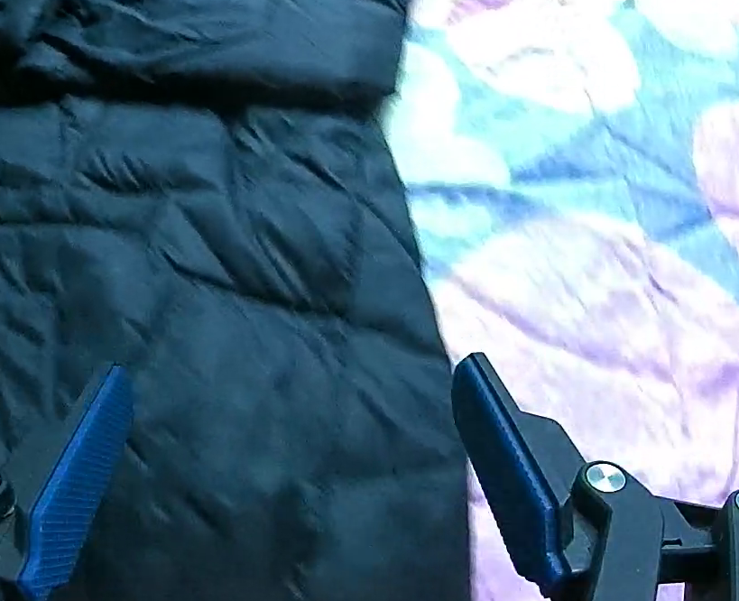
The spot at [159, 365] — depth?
15.9 cm
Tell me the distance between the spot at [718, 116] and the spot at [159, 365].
31.9 cm
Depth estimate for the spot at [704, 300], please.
21.2 cm
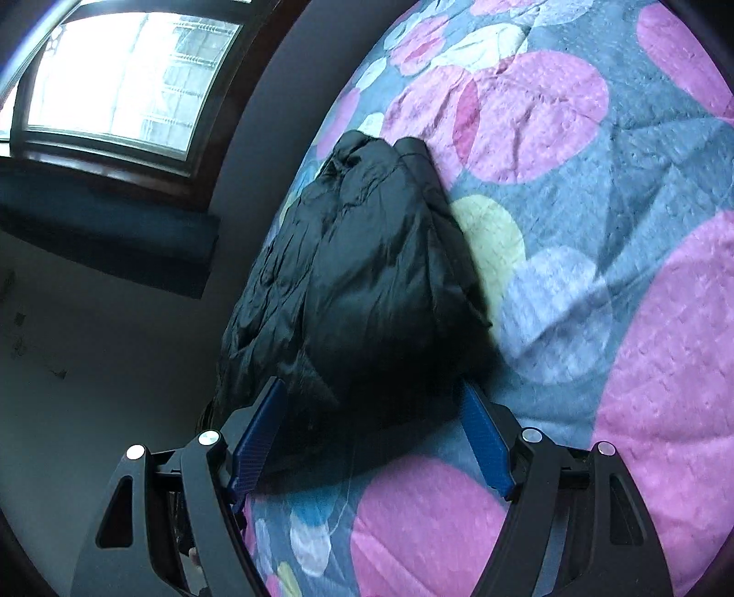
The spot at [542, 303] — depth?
9.9 cm
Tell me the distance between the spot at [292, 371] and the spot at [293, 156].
67.4 cm
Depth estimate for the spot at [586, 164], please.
8.3 cm
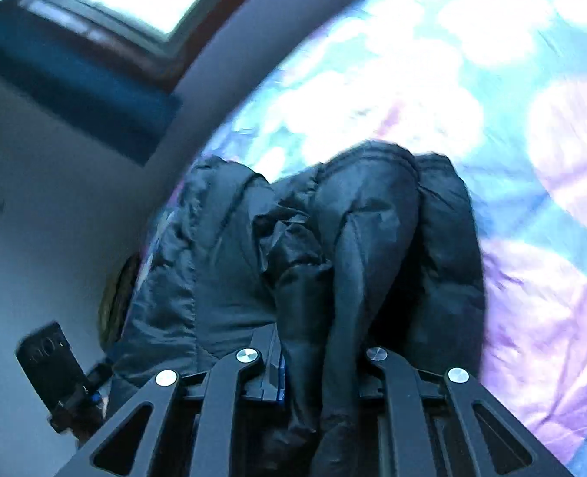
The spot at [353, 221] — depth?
9.2 cm
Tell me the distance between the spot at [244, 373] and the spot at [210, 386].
1.2 cm
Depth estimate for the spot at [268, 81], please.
55.8 cm
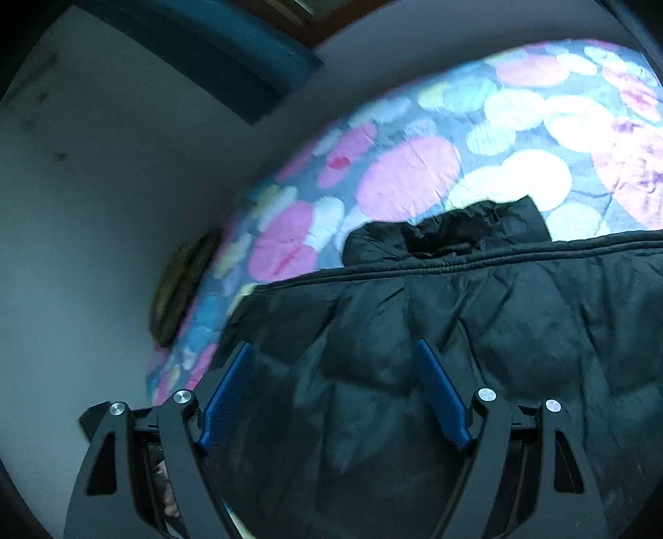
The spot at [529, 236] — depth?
14.8 cm
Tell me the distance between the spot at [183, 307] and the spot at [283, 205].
44.0 cm
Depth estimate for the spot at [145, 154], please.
78.5 cm
